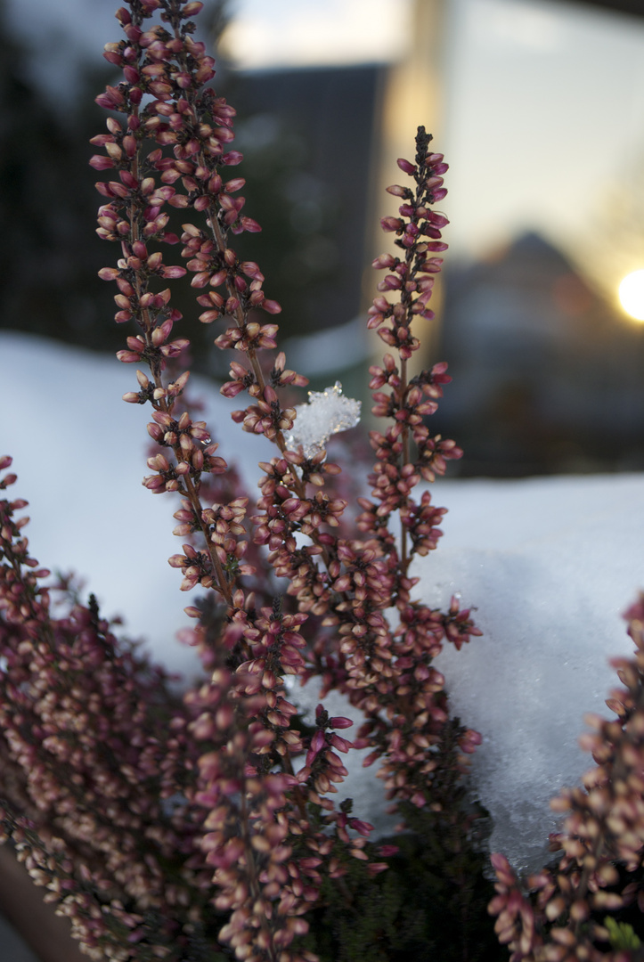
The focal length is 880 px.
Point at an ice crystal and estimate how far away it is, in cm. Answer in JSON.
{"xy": [322, 419], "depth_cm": 13.4}
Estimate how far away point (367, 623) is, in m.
0.122
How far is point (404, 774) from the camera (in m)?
0.133
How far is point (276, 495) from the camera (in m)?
0.116
